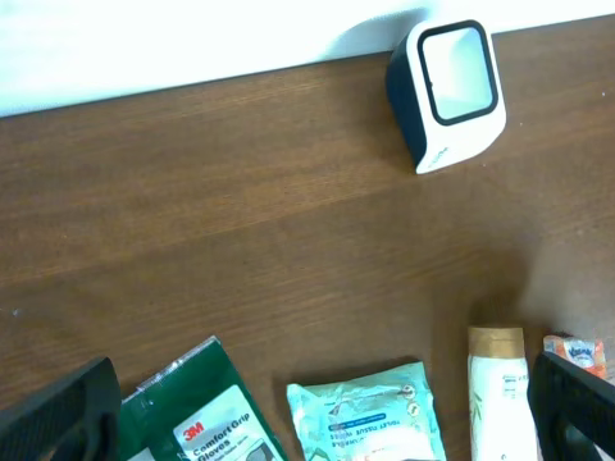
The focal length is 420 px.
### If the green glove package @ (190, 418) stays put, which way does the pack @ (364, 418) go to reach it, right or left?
left

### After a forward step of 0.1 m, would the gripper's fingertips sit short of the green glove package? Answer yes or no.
Yes

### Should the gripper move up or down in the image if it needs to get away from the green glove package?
up

